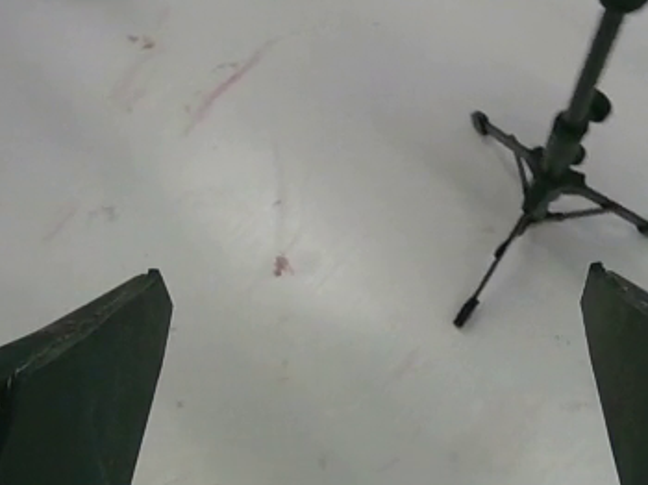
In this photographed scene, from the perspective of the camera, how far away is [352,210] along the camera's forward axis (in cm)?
54.8

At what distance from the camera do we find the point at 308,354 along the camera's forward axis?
52.1 cm

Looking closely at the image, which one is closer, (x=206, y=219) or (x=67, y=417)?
(x=67, y=417)

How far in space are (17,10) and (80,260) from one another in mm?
244

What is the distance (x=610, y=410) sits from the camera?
0.128 metres

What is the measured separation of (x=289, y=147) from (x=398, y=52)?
0.118 metres

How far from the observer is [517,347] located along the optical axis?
500mm

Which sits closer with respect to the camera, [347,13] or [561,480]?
[561,480]

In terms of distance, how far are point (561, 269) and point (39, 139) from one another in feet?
1.383

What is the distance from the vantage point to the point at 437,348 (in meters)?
0.508

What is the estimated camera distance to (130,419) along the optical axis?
5.27 inches

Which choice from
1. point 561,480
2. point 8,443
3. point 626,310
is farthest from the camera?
point 561,480

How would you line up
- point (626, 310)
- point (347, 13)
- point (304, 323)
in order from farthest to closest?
1. point (347, 13)
2. point (304, 323)
3. point (626, 310)

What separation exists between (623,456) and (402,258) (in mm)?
410

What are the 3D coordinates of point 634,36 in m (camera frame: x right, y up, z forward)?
(0.251, 0.167, 0.555)

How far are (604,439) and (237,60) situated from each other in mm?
402

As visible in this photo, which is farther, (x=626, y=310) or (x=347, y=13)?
(x=347, y=13)

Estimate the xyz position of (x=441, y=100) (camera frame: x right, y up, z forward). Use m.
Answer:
(0.093, 0.112, 0.563)

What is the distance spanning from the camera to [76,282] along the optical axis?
0.564 meters

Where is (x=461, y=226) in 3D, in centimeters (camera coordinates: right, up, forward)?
(10.2, 1.2, 53.1)

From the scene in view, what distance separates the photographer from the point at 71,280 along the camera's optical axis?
1.853 ft

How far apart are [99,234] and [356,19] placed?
0.266 metres

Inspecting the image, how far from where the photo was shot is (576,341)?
49.5 centimetres
